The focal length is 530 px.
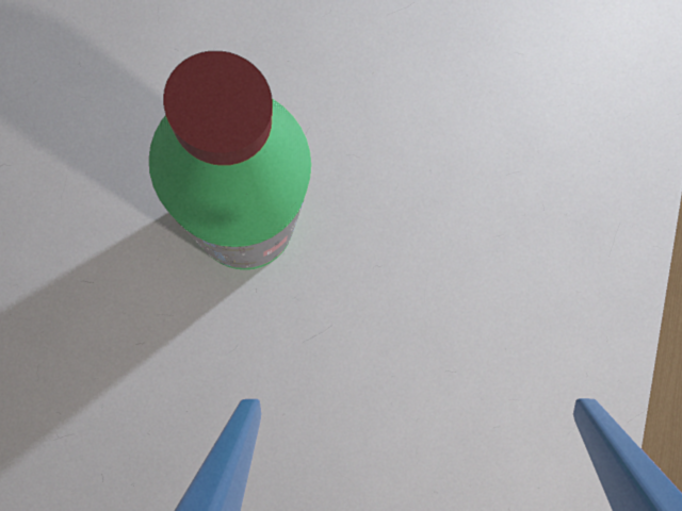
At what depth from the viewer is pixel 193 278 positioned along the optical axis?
338mm

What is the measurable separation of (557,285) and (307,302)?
0.180 meters

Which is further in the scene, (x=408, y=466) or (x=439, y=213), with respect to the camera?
(x=439, y=213)

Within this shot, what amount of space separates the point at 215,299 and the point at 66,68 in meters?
0.175

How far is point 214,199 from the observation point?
0.184 meters

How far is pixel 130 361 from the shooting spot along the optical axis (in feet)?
1.076

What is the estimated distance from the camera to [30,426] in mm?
316

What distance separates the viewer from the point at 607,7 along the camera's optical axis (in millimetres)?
404

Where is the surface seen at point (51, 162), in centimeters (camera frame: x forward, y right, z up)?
(33.4, -17.9, 5.8)

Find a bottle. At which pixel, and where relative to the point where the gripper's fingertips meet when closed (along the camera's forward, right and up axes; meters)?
(225, 132), offset (0.031, -0.049, 0.069)

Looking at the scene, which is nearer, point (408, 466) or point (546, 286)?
point (408, 466)

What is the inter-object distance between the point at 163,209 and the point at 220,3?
146 mm

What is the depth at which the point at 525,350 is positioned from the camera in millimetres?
364

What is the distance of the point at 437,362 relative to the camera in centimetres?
35.4

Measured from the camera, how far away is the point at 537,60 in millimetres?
390

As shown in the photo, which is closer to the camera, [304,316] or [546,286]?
[304,316]

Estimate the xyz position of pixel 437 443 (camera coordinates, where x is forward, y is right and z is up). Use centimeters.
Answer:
(34.8, 6.4, -12.5)

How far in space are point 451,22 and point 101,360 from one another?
331 mm
